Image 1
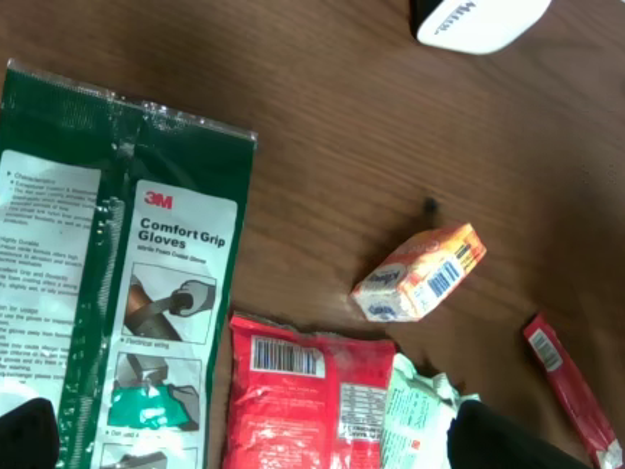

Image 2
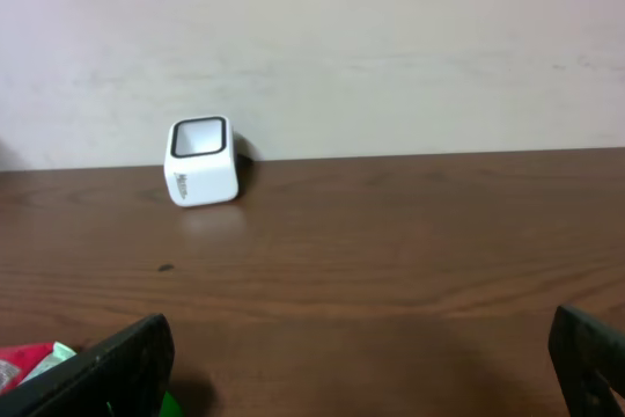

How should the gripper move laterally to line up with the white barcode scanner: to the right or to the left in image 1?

right

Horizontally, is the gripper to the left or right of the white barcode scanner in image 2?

right

